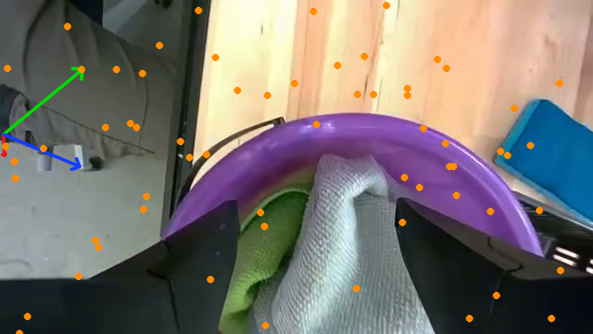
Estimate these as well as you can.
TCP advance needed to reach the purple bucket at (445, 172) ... 27 millimeters
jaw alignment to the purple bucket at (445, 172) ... right by 55 millimeters, up by 7 millimeters
